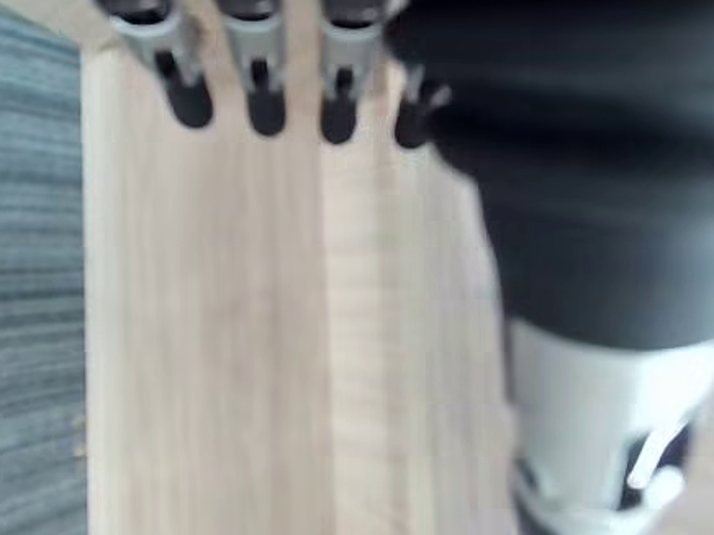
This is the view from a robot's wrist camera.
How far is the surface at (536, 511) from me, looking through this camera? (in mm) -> 107mm
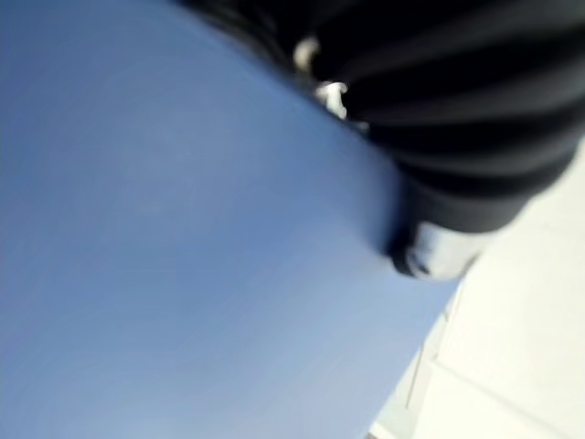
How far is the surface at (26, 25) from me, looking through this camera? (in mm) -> 34mm
